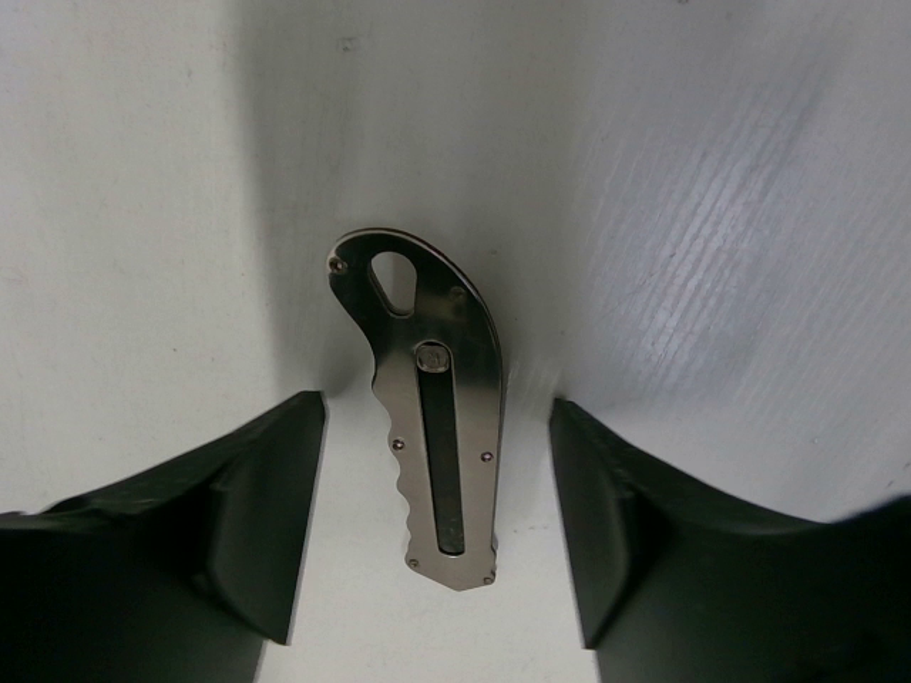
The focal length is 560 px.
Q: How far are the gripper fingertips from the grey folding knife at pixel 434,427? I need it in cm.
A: 0.5 cm
